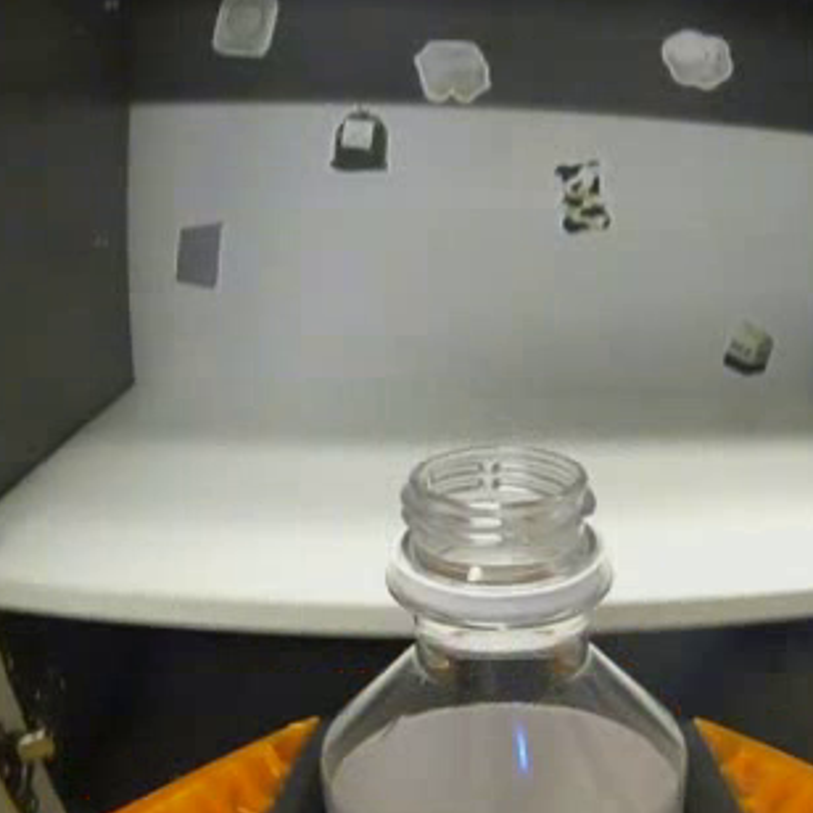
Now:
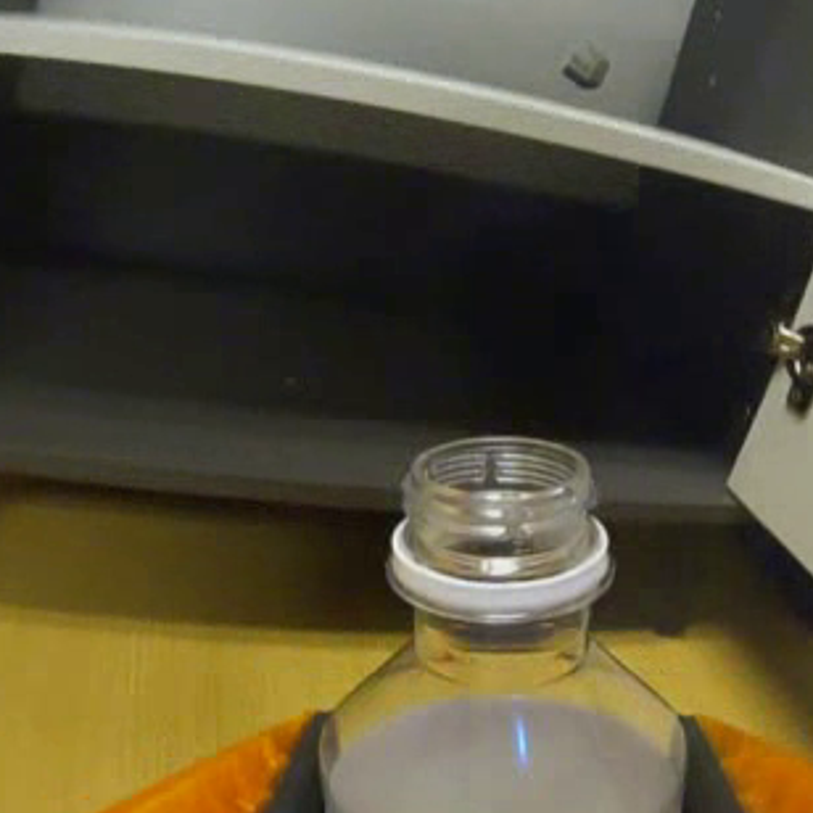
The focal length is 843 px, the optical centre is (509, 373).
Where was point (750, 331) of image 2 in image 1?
out of view
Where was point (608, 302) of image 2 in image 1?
hidden
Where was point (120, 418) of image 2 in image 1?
out of view
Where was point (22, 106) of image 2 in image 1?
hidden
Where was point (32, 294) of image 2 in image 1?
[204, 706]
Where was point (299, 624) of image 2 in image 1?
out of view
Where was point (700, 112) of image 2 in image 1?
out of view
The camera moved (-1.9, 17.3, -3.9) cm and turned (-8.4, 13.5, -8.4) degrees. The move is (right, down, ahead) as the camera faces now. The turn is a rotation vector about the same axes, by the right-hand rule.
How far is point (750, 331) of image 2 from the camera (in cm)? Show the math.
Same point in image 1: out of view, so can't triangulate
Depth by eye ≈ 44.8 cm
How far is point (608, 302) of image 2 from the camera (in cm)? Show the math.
Same point in image 1: hidden, so can't triangulate
Depth by eye ≈ 60.9 cm
